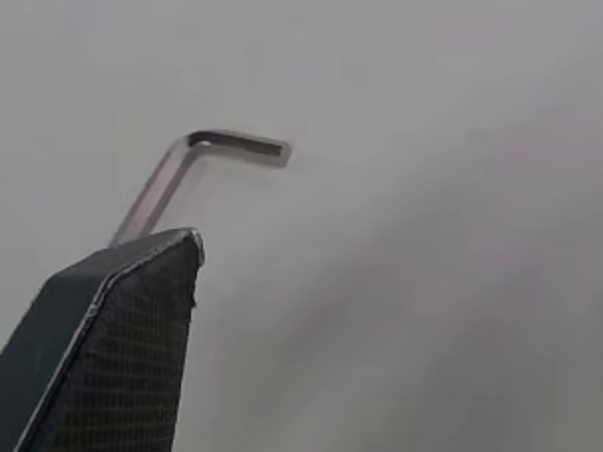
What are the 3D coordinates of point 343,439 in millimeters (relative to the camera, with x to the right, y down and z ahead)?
(8, 38, 142)

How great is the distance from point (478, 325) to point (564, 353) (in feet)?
0.06

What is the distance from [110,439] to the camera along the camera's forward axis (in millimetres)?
73

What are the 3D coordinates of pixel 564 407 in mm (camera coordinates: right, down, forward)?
(49, 34, 143)

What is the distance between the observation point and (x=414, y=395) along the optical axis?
0.15 metres

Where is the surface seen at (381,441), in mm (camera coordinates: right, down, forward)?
(15, 39, 142)

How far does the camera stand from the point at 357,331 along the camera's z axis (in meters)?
0.16

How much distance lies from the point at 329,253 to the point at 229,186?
32mm

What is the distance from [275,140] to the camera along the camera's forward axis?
19.6 cm

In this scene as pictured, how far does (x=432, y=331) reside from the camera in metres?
0.16

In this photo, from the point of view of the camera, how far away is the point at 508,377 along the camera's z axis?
5.89 inches

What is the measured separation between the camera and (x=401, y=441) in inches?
5.59

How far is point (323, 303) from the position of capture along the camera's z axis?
0.536ft

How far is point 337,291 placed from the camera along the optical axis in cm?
16.5
